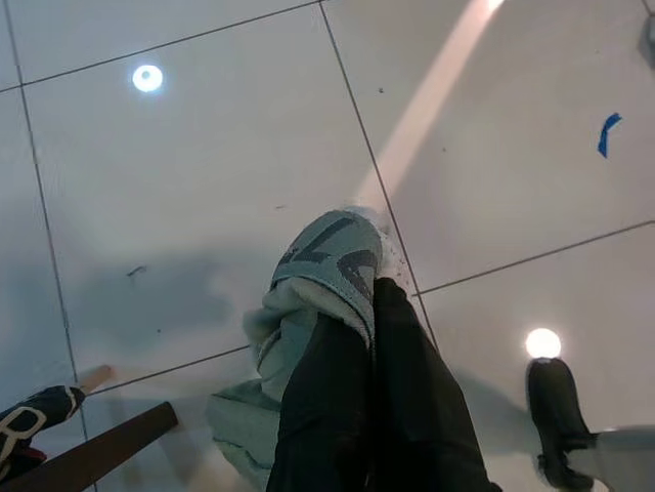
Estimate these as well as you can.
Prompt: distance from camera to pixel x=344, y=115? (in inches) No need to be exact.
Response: about 29 inches

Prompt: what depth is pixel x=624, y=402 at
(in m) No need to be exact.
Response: about 0.65 meters

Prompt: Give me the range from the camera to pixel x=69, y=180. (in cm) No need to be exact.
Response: about 72 centimeters

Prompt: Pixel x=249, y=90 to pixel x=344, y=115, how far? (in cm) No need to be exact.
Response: about 18 centimeters

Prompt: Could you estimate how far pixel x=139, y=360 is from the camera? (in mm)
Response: about 669 millimeters

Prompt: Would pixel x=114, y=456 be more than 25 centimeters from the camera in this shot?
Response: yep

